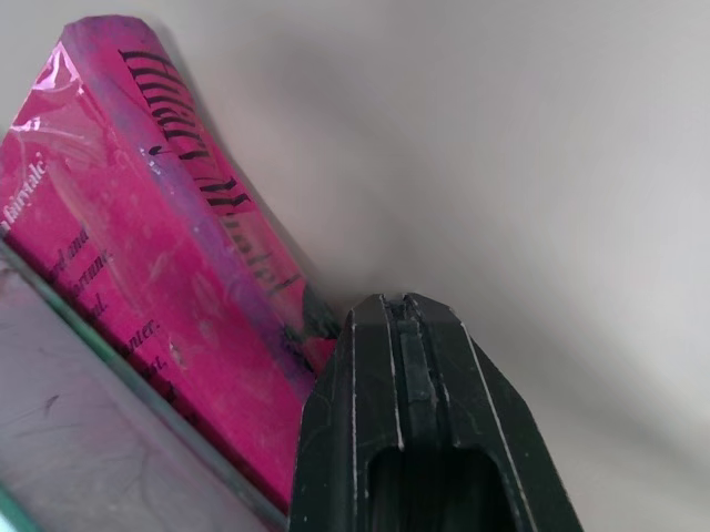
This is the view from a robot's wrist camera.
Between pixel [152, 416] and pixel [555, 132], what's closest to the camera?
Answer: pixel [555, 132]
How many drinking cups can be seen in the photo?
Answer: None
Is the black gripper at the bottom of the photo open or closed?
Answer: Closed
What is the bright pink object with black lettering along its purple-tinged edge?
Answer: A book
Tell me the distance from the viewpoint to pixel [423, 375]. Use cm.
Answer: 6.6
What distance is the magenta-pink book @ [168, 266] from the camera at? Use cm.
Answer: 9.3
